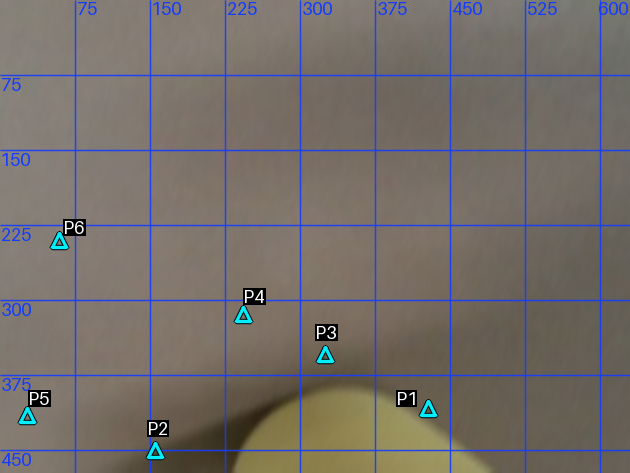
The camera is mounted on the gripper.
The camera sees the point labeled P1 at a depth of 22.6 centimeters.
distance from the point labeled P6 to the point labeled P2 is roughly 6.0 centimeters
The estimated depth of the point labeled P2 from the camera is 21.7 centimeters.
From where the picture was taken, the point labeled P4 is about 21.5 centimeters away.
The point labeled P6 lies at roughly 20.6 centimeters from the camera.
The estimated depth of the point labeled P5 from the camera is 21.1 centimeters.
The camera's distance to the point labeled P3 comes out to 22.0 centimeters.
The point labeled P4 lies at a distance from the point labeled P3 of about 2.4 centimeters.
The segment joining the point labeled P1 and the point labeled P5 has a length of 10.5 centimeters.
